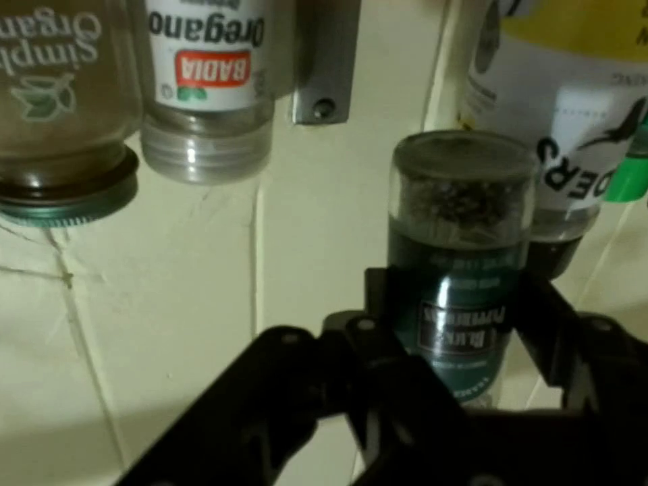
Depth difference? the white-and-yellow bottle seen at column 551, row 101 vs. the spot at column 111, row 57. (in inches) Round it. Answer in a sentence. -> The gap is 1 inch.
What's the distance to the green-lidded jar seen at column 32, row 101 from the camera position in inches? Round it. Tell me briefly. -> Somewhere near 5 inches.
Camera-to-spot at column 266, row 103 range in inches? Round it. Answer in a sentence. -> I'd estimate 6 inches.
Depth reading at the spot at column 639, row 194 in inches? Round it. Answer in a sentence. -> It's 9 inches away.
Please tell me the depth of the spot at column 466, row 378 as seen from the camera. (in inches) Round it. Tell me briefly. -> Estimated at 6 inches.
